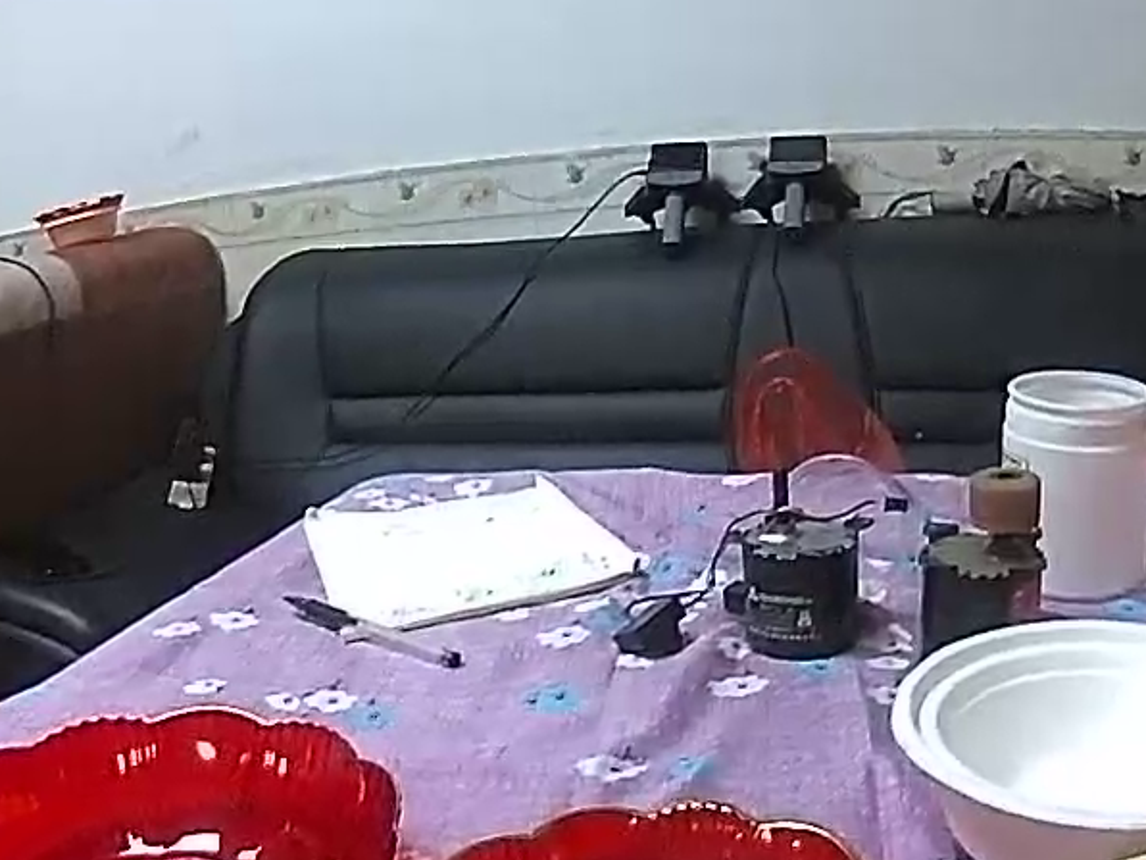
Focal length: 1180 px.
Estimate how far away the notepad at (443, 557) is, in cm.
69.9
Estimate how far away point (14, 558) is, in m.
1.460
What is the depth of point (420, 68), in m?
1.840
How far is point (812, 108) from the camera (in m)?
1.693
